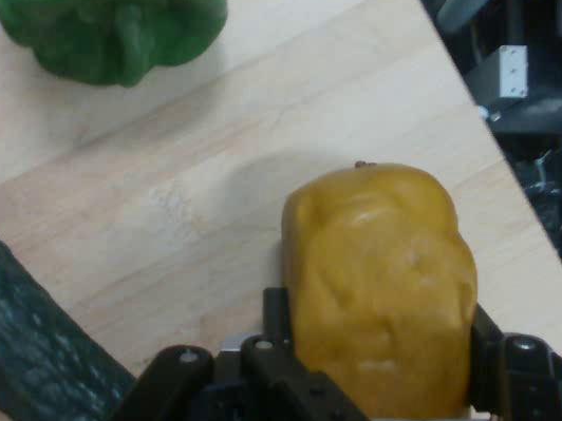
Question: Where in the image do you see the potato, and how far from the camera (in cm)?
Answer: (380, 281), 16.2cm

Question: What's the depth to the pepper at (106, 11)? Use cm.
Answer: 18.5

Question: Seen from the camera, which is farther off, the spot at pixel (561, 69) or the spot at pixel (354, 304)?
Answer: spot at pixel (561, 69)

